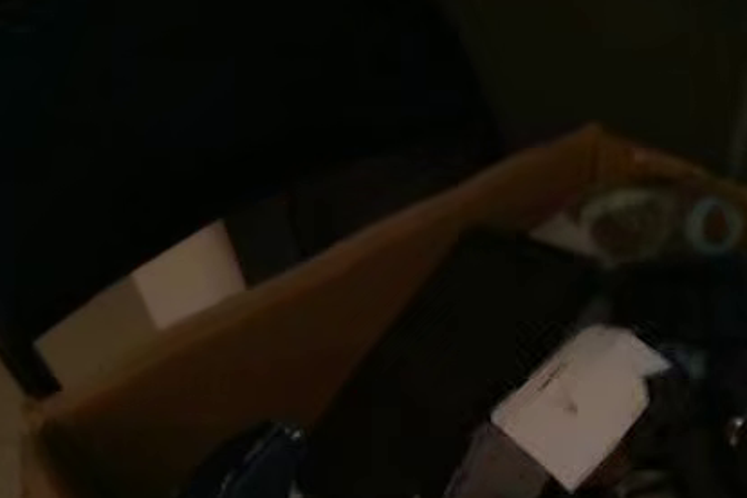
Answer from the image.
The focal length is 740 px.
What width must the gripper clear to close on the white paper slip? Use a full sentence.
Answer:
Edge to edge, the white paper slip spans 3.0 in.
